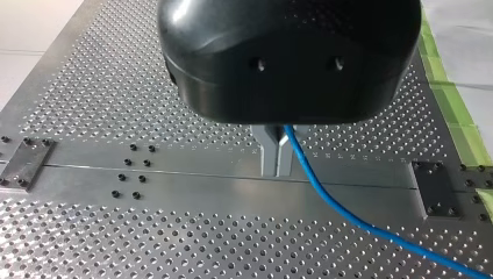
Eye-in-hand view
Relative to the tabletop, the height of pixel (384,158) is 0 mm.
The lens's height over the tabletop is 439 mm.
